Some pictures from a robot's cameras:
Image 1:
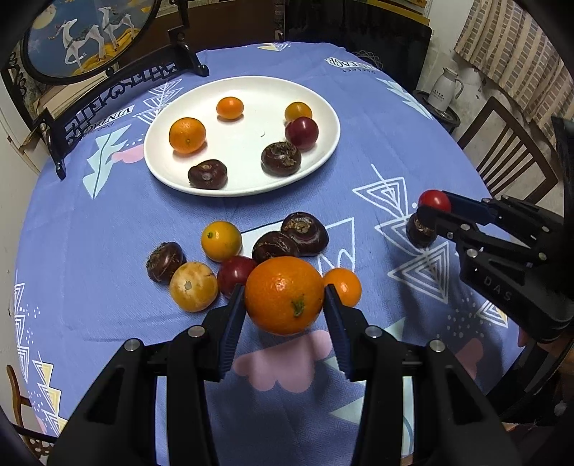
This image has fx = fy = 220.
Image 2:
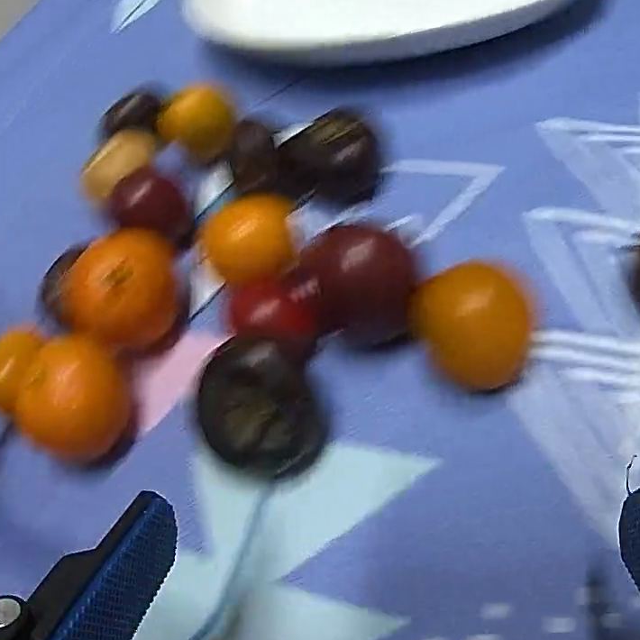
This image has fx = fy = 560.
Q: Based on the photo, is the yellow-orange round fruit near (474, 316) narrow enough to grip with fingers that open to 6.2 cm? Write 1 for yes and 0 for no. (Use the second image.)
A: 1
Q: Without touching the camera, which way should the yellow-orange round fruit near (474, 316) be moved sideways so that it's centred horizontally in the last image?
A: left
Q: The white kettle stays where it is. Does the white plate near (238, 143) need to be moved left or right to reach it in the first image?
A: right
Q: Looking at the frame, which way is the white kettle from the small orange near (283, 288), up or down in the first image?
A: up
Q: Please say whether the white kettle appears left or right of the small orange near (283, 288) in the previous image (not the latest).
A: right
